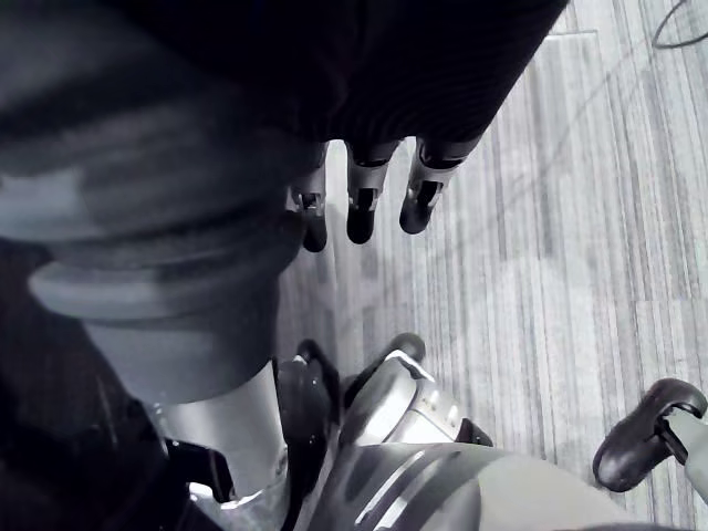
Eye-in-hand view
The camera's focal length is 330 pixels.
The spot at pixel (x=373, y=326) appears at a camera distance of 59.0 cm.
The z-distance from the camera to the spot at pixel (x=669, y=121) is 54.6 cm.
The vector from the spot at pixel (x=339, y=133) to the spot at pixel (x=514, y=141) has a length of 63.5 cm.
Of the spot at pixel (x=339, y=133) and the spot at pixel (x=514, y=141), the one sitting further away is the spot at pixel (x=514, y=141).
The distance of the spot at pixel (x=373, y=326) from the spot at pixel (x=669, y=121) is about 60.8 cm.
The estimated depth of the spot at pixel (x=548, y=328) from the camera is 54.7 cm.
